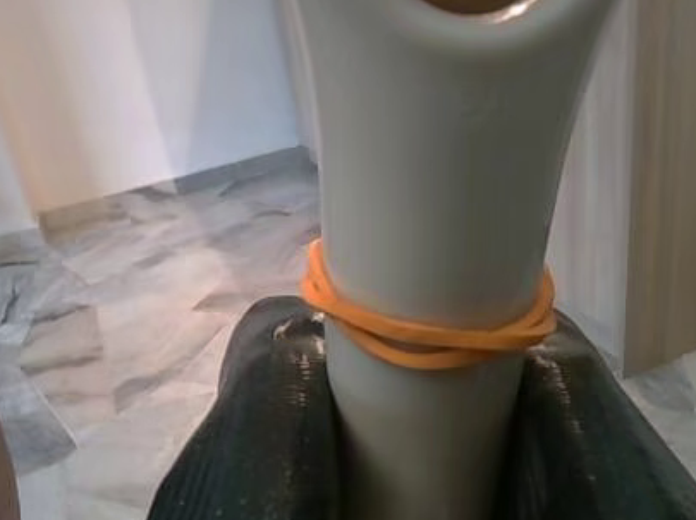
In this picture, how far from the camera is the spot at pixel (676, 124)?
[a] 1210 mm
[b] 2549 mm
[a] 1210 mm
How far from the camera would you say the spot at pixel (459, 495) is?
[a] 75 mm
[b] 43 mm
[a] 75 mm
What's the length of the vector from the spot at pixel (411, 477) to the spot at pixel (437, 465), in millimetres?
3 mm.
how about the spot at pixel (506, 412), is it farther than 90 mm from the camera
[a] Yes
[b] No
[b] No
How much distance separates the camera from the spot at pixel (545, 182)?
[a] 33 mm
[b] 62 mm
[b] 62 mm
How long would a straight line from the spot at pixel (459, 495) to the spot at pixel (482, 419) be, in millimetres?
11 mm.
